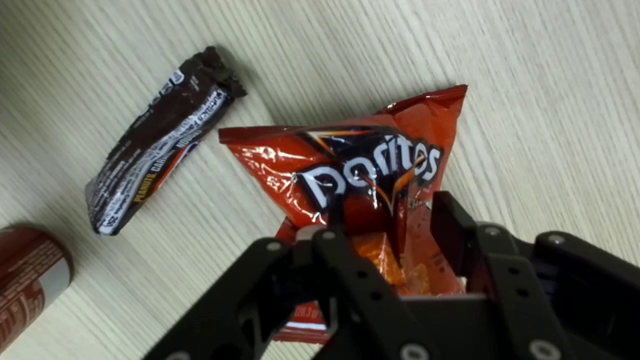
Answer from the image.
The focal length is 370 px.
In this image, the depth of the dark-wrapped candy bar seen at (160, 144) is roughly 197 millimetres.
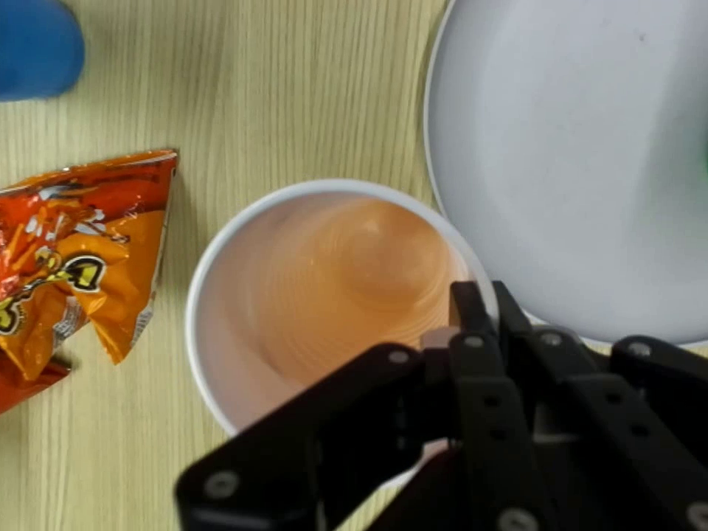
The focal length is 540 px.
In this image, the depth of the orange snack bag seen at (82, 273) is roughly 282 millimetres.
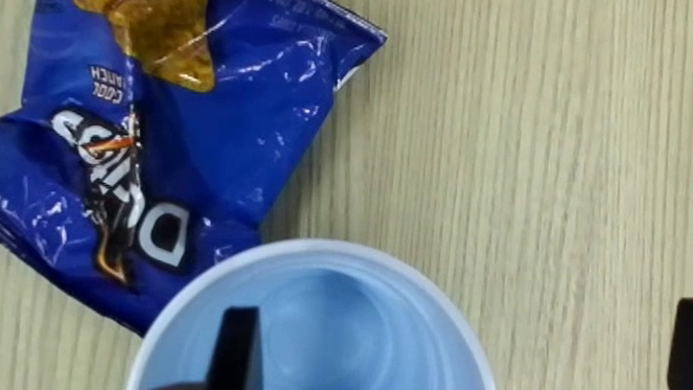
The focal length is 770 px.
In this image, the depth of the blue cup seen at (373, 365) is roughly 293 millimetres.
